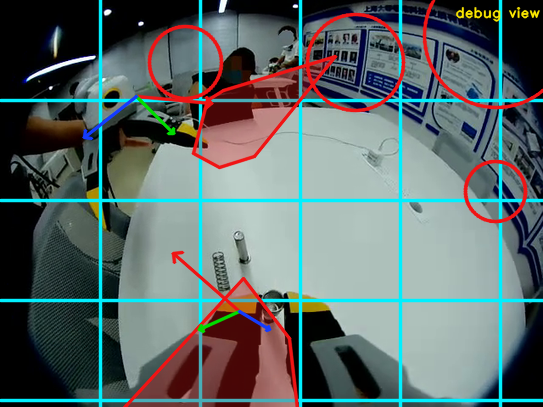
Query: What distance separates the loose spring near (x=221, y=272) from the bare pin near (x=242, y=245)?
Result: 52 millimetres
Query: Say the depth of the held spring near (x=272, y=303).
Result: 112 millimetres
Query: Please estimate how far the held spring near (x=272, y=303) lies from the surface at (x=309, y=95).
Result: 4544 millimetres
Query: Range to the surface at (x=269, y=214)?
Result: 288 millimetres
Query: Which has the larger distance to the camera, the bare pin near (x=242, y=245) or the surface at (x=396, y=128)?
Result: the surface at (x=396, y=128)
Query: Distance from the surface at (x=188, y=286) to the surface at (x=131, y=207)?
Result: 1701 millimetres
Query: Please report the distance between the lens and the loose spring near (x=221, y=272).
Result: 214 millimetres
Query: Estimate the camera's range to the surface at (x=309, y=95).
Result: 3588 millimetres
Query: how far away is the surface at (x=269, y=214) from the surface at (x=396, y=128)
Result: 919 millimetres
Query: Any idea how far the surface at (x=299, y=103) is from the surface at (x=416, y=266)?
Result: 2759 millimetres
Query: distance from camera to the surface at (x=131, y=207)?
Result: 1324 millimetres
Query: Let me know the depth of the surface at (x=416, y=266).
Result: 220 millimetres
